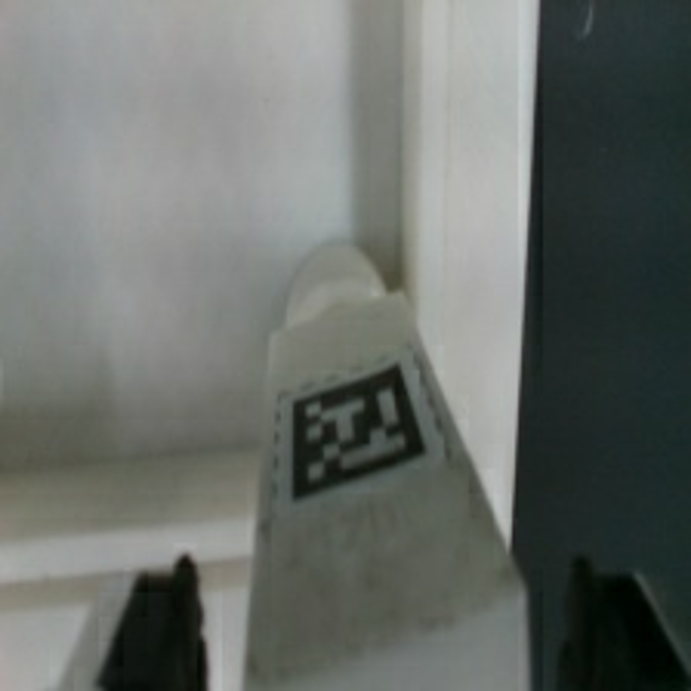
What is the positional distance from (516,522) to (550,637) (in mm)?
31

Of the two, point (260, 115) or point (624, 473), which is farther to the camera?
point (624, 473)

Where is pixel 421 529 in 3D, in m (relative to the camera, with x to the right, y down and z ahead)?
(0.009, 0.014, 0.063)

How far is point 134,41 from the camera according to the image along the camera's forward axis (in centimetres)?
12.8

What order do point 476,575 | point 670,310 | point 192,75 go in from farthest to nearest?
point 670,310 → point 192,75 → point 476,575

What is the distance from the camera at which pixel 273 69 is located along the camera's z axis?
13.2cm

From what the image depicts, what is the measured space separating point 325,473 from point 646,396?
0.134m

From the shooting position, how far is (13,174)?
0.432 feet

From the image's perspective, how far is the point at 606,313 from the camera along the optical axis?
155 mm

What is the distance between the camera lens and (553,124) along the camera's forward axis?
5.64 inches

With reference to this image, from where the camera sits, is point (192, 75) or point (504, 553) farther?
point (192, 75)

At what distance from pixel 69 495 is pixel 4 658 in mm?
28

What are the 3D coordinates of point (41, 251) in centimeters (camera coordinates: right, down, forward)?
(-8.6, -1.4, 13.5)

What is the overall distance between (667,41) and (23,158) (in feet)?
0.596

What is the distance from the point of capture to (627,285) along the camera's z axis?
15.4 centimetres

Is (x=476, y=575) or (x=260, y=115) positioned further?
(x=260, y=115)

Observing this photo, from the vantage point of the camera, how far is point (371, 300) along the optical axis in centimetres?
10.7

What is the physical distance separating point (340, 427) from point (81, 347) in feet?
0.314

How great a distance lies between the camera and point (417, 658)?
54mm

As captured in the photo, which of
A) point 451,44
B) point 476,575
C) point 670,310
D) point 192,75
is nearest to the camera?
point 476,575

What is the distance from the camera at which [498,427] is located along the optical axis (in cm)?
12.7

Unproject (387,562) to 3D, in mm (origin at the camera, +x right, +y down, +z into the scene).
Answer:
(5, 16, 61)

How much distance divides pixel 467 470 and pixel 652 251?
0.118 m
